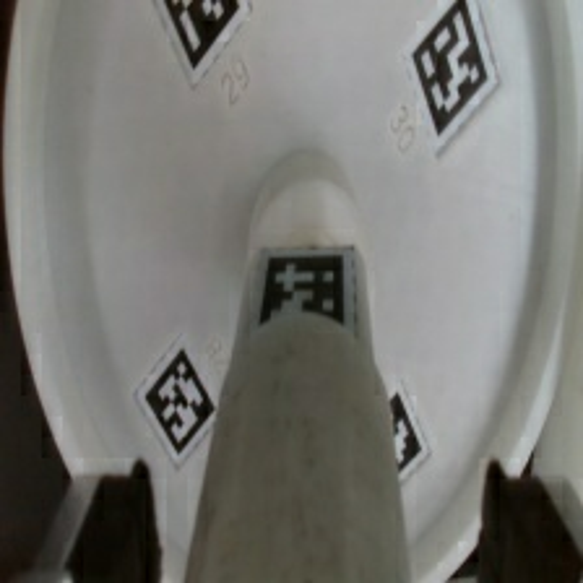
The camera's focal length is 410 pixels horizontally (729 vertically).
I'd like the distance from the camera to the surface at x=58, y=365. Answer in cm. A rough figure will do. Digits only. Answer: 16
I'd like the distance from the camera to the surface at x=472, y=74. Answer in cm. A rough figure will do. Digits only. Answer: 15
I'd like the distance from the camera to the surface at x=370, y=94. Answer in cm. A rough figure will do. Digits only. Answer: 15
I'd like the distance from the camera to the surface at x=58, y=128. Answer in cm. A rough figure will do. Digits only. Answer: 15
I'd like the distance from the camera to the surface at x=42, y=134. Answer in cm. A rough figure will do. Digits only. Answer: 15
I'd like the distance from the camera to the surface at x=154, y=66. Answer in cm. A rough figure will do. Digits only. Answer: 15
